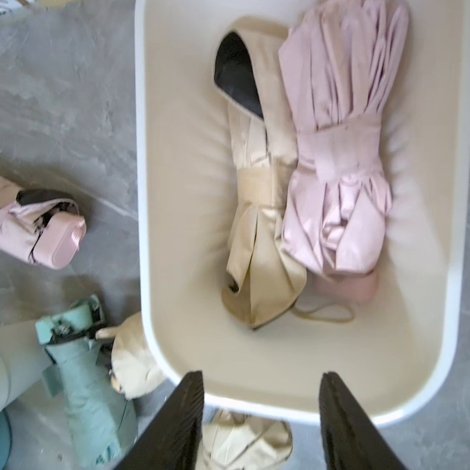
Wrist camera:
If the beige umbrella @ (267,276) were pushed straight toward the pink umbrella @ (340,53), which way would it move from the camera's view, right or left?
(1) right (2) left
1
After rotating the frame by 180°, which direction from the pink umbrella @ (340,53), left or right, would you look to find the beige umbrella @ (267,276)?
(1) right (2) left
1
